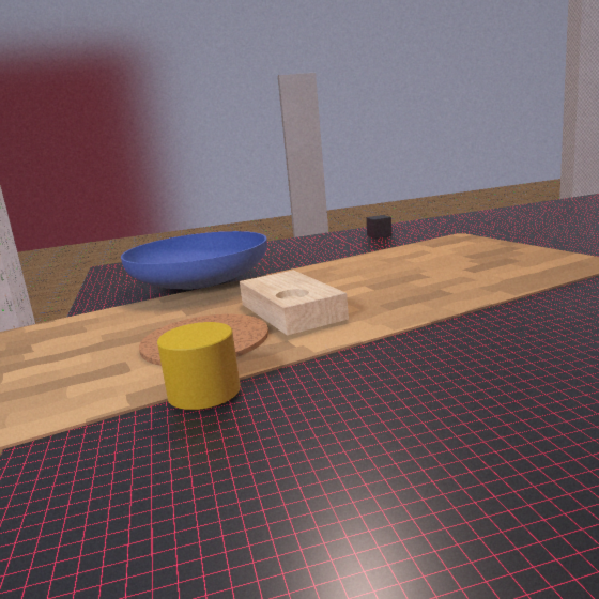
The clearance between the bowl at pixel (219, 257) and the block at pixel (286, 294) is 39 mm.
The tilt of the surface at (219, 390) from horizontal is 90 degrees.
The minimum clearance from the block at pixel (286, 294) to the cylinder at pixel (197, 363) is 77 mm.
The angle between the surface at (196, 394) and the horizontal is 90 degrees.
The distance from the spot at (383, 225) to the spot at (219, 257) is 293 mm.
